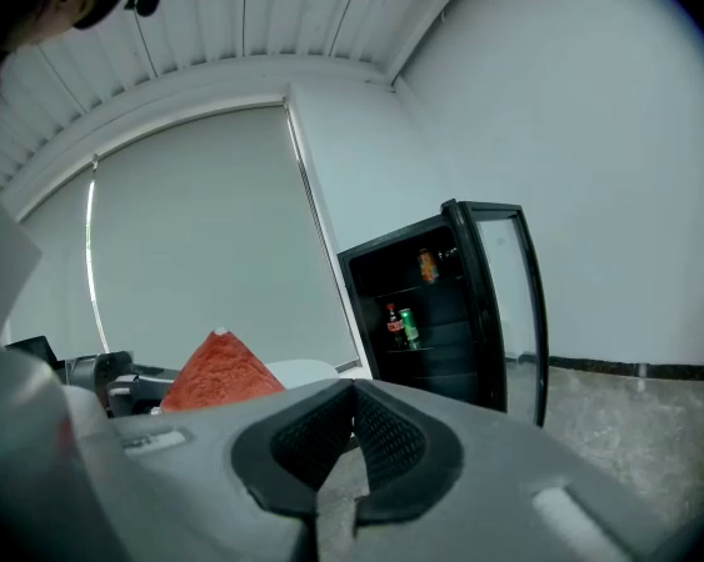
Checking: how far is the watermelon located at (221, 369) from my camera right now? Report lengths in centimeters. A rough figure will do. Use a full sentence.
From the lens, the watermelon located at (221, 369) is about 11 cm away.
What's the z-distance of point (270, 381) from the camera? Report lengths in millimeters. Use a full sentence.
Measured from the camera, point (270, 381) is 124 mm away.
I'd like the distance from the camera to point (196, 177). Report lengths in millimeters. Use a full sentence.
Point (196, 177) lies at roughly 965 mm from the camera.
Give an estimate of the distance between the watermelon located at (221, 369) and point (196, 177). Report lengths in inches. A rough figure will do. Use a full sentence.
The watermelon located at (221, 369) and point (196, 177) sit about 58 in from each other.
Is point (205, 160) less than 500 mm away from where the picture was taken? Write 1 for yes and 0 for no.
0
